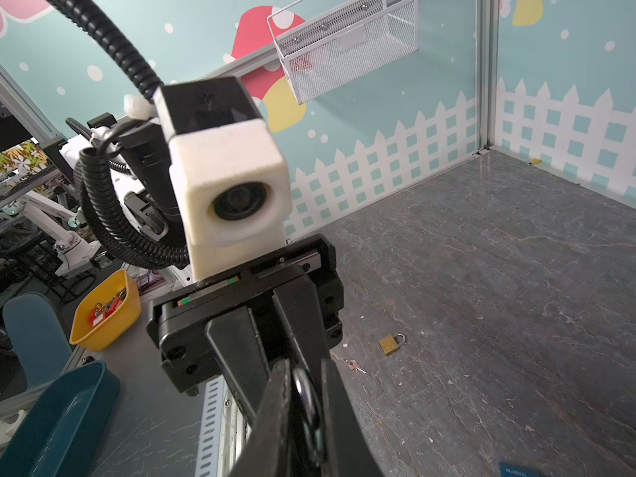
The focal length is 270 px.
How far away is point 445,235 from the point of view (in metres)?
0.59

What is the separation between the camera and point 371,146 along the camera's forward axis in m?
0.75

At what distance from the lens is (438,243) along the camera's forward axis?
0.58 meters

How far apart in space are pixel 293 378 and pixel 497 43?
34.11 inches

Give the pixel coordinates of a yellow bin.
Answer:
(105, 314)

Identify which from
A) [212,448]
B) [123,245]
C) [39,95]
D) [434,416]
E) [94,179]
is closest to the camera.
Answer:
[94,179]

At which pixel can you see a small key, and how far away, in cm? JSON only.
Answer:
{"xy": [353, 364], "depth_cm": 45.8}

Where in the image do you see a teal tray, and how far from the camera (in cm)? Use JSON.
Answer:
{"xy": [56, 416], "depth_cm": 56.3}

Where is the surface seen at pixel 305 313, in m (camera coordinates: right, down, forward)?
(-0.006, 0.032, 0.124)

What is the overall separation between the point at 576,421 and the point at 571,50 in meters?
0.59

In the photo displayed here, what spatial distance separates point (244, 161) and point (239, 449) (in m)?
0.48

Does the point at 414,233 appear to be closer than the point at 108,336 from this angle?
Yes

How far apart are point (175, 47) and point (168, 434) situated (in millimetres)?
707

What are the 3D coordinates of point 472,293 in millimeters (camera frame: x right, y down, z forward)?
(266, 87, 476)

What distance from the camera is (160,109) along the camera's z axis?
0.08 m

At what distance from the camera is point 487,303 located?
456 millimetres

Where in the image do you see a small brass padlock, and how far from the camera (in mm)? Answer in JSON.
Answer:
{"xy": [392, 343], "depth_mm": 452}

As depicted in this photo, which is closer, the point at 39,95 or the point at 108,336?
the point at 39,95

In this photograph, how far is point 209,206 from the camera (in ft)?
0.25

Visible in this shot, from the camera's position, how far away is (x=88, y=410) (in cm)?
49.4

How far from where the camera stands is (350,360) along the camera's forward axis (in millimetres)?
462
